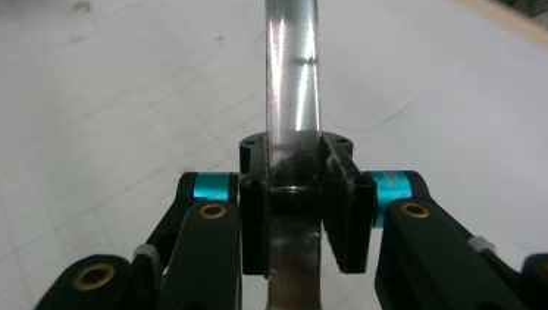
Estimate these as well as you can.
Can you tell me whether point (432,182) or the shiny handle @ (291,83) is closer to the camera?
That's the shiny handle @ (291,83).
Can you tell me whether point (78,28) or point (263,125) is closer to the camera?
That's point (263,125).
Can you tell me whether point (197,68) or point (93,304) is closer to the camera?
That's point (93,304).
